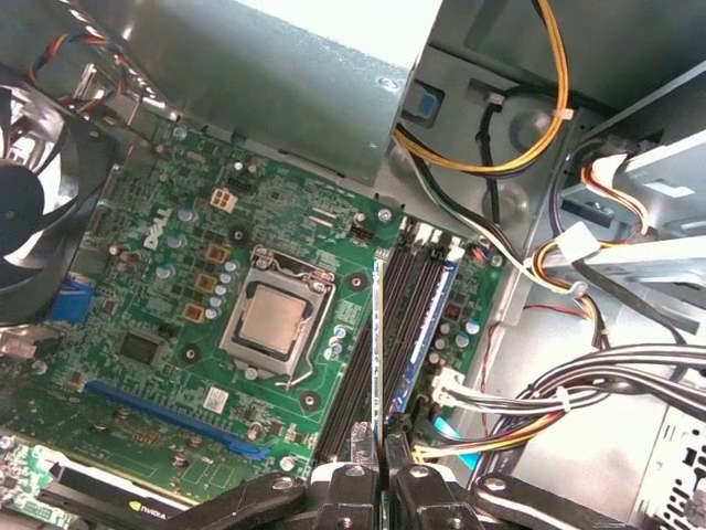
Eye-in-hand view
the processor socket aperture needed: 2.0 in
distance from camera to the processor socket: 10.0 in
